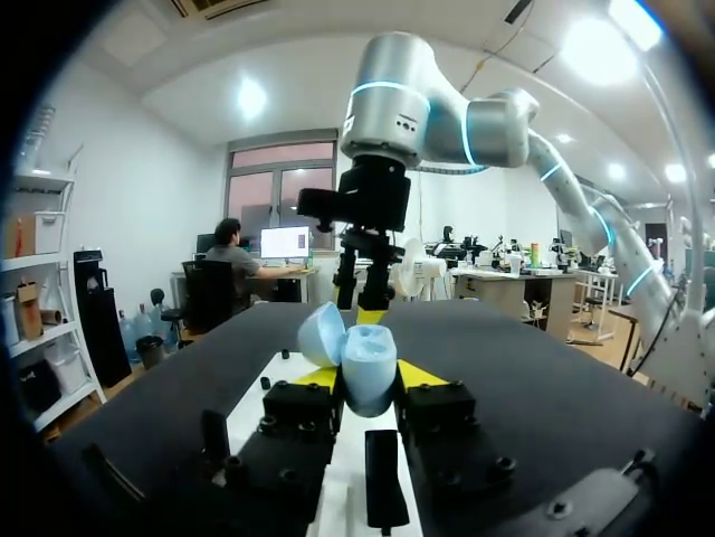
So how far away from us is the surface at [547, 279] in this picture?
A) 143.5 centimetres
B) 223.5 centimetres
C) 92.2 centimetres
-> A
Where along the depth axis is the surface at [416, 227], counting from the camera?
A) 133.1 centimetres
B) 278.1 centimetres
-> B
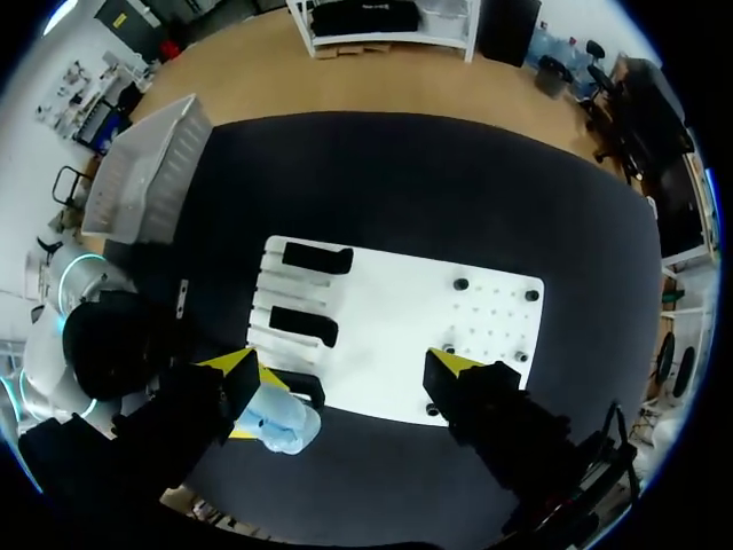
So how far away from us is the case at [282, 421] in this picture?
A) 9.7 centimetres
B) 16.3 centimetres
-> A
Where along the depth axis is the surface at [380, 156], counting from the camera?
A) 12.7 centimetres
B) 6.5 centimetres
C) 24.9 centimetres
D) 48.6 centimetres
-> C
